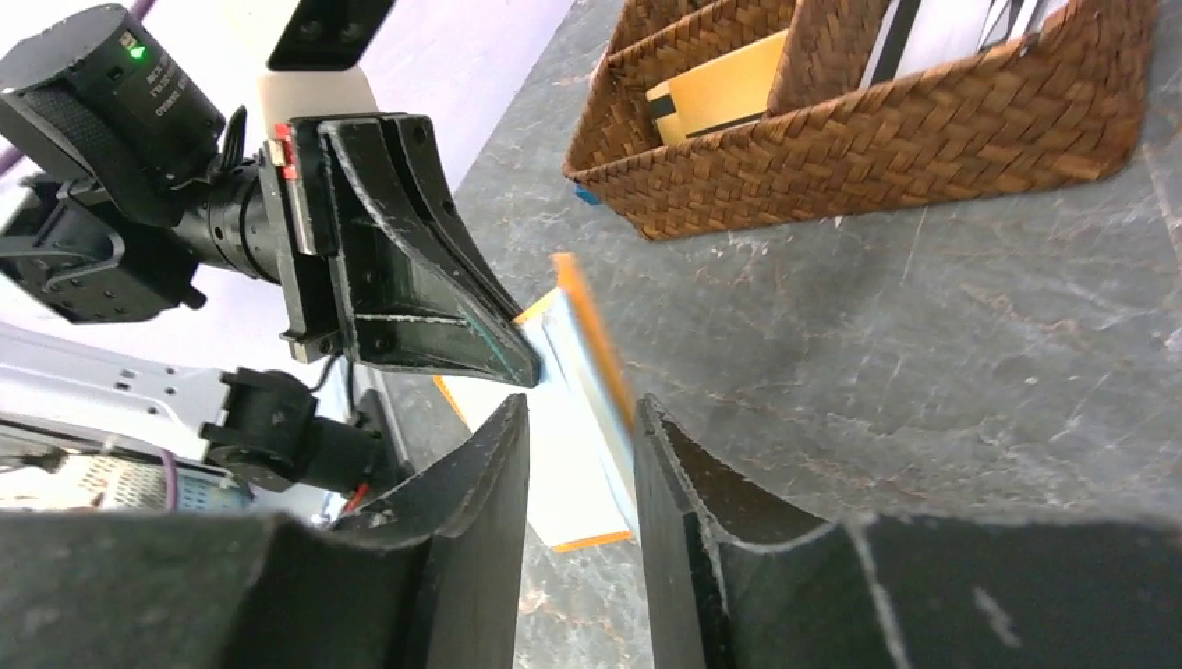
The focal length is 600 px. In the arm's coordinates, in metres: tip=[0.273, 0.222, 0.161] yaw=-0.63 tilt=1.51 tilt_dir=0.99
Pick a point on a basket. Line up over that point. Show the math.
Basket: at (1015, 119)
Spot straight below the gripper: (849, 534)
Error right in the image: about 0.113 m
Error up in the image: about 0.112 m
Image right, in the arm's axes = (cos(yaw), sin(yaw)) = (cos(-0.63), sin(-0.63)) = (0.808, -0.589)
Image up, in the arm's axes = (-sin(yaw), cos(yaw)) = (0.589, 0.808)
Move = error right * image right + error up * image up = 0.113 * (0.808, -0.589) + 0.112 * (0.589, 0.808) = (0.157, 0.024) m
Target = tip + move = (0.273, 0.222) + (0.157, 0.024) = (0.430, 0.246) m
Distance to move = sqrt(0.157^2 + 0.024^2) = 0.159 m
Lined up to begin with (within 0.02 m)? 0.159 >= 0.02, so no
